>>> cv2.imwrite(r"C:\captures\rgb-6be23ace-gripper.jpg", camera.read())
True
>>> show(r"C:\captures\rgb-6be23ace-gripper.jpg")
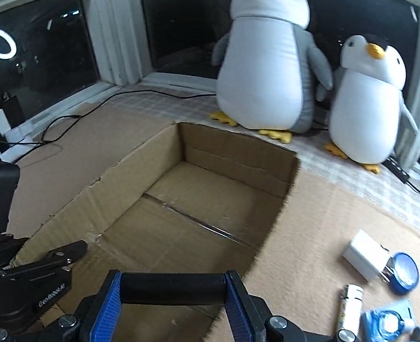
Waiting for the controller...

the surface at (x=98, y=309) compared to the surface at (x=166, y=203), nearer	the surface at (x=98, y=309)
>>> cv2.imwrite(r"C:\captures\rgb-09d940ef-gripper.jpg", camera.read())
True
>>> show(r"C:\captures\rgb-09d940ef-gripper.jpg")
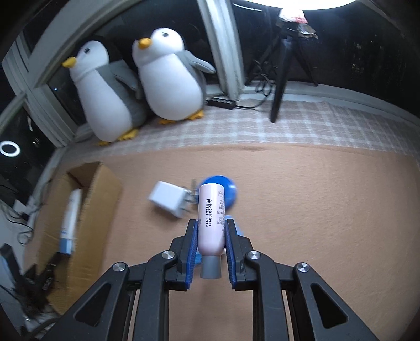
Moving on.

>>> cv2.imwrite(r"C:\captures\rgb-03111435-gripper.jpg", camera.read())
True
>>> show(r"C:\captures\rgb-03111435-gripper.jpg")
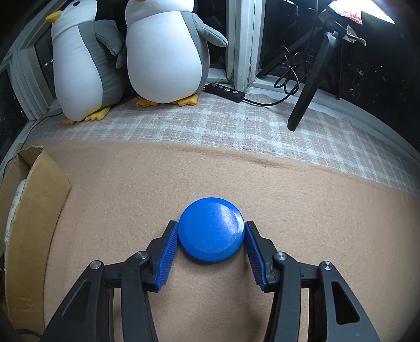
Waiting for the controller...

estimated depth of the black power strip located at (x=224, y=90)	23.4 cm
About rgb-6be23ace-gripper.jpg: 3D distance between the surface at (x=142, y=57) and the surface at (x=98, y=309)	68.2 cm
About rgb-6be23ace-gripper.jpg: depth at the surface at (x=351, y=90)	30.6 cm
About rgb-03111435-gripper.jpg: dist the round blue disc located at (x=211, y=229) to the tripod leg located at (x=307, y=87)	20.4 cm
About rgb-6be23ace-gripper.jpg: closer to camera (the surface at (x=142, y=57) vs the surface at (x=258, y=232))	the surface at (x=258, y=232)
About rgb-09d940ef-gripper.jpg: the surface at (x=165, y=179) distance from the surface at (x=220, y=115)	17.3 cm
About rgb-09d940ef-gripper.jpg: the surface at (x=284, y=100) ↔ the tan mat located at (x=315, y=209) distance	26.1 cm
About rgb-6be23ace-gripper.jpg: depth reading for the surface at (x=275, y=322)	7.2 cm
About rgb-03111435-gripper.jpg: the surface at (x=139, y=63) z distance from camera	15.9 cm
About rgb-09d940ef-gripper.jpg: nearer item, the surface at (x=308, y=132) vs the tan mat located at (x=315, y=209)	the tan mat located at (x=315, y=209)
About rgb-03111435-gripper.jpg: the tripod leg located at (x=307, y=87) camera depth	15.5 cm
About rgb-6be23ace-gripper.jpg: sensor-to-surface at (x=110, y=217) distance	25.0 cm
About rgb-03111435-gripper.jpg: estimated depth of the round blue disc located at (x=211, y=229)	11.3 cm
